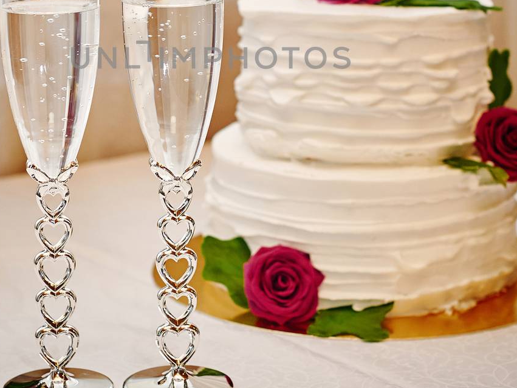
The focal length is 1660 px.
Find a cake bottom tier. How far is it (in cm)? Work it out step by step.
Pixel: (371, 226)
Edge pixels: (208, 188), (514, 261)
Apparent span = √((514 − 208)² + (261 − 188)²) = 315 px
Real span ≈ 20.6 cm
Distance = focal length × real span ÷ apparent span = 1660 × 20.6 ÷ 315 = 108.6 cm
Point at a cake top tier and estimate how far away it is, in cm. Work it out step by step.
Pixel: (361, 78)
Edge pixels: (239, 76), (488, 80)
Apparent span = √((488 − 239)² + (80 − 76)²) = 249 px
Real span ≈ 16.3 cm
Distance = focal length × real span ÷ apparent span = 1660 × 16.3 ÷ 249 = 108.7 cm
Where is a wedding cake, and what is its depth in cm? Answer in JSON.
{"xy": [369, 145], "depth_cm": 108.5}
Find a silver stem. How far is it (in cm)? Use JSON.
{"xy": [177, 252], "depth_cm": 93.8}
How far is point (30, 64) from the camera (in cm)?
88.8
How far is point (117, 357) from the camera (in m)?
1.01
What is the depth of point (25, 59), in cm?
88.8
